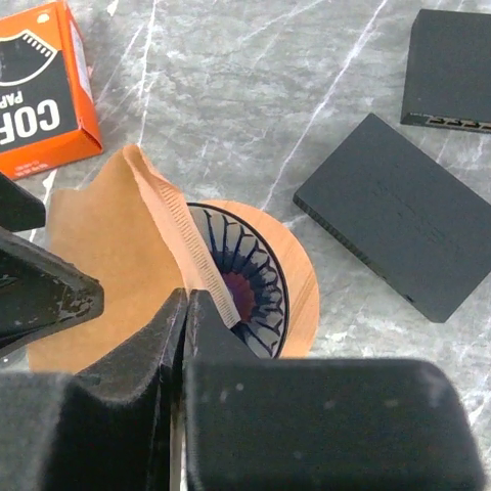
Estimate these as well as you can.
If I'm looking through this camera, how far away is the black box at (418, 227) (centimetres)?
About 36.3 centimetres.
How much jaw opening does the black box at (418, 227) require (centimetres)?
I'd put it at 10.3 centimetres.
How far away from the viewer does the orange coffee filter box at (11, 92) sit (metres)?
Its depth is about 0.397 metres.
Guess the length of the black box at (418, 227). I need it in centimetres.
Around 15.7 centimetres, longest side.
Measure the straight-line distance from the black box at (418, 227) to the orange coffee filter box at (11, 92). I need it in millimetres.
About 372 millimetres, straight-line.
